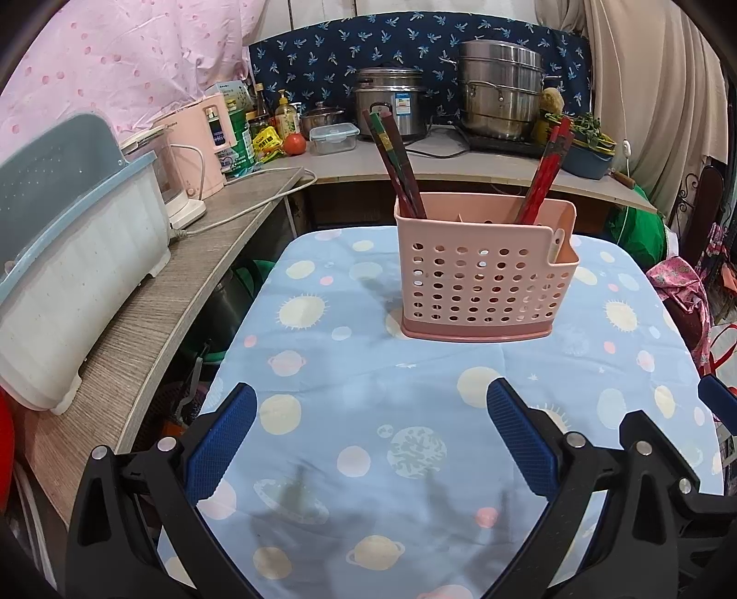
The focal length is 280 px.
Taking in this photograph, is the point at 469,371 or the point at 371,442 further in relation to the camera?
the point at 469,371

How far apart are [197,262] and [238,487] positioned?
1.026 ft

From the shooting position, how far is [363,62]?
83.6cm

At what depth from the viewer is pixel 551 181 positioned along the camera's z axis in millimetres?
207

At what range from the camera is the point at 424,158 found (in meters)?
0.677

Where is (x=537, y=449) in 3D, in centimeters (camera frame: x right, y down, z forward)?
(5.1, 4.6, 6.6)

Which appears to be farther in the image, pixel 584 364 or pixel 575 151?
pixel 575 151

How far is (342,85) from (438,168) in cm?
71.1

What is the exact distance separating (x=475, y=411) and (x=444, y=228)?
17.0cm

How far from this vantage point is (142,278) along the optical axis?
0.326m

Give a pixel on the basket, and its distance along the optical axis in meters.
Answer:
[484, 276], 0.243 meters

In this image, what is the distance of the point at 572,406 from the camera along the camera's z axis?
0.220 m

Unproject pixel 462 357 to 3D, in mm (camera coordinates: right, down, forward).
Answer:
(100, 63, 288)

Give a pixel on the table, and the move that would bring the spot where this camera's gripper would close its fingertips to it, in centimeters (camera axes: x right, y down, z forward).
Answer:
(349, 387), offset (-2.0, 5.5, 14.8)

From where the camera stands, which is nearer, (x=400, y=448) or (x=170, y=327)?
(x=400, y=448)

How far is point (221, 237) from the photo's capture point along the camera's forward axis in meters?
0.410

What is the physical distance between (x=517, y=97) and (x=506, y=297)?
723mm

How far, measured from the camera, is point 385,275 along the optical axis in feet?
1.313

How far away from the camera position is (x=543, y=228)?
197mm
